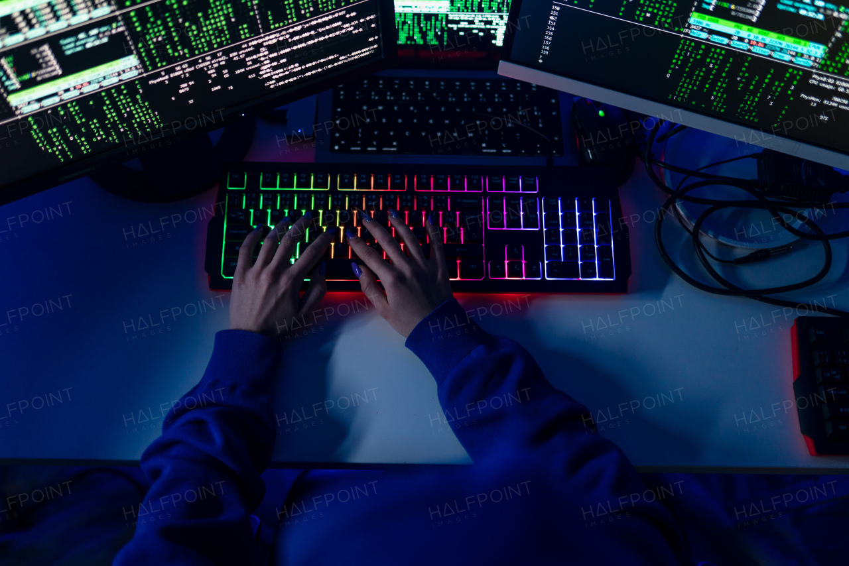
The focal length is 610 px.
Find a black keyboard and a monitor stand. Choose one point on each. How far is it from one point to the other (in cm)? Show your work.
Black keyboard: at (467, 217), depth: about 66.3 cm
Monitor stand: at (178, 166), depth: about 68.5 cm
Offset across the image: about 32.8 cm
Depth offset = 68.5 - 66.3 = 2.2 cm
Straight-line distance = sqrt(offset across the image^2 + depth offset^2) = sqrt(32.8^2 + 2.2^2) = 32.9 cm
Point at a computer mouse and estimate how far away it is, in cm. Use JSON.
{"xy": [603, 136], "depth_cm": 70.4}
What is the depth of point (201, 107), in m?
0.607
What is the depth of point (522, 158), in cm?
70.7
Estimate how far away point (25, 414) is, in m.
0.600
